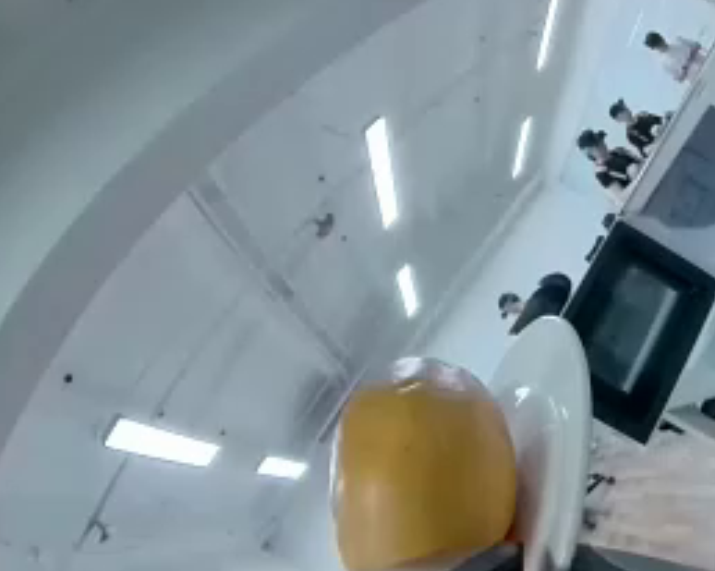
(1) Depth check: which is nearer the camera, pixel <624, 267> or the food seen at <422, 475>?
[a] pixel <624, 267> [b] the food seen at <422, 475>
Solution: b
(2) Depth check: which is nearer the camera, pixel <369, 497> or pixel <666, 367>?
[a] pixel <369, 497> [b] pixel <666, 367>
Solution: a
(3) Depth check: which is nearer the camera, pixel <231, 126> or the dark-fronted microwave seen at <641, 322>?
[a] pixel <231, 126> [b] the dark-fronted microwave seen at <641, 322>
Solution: b
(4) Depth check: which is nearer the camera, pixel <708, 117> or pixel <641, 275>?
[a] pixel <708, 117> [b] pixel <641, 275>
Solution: a
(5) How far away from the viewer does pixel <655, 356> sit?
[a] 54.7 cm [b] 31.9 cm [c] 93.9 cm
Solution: a
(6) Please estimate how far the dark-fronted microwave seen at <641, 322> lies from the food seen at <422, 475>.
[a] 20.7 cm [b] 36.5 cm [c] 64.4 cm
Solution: c
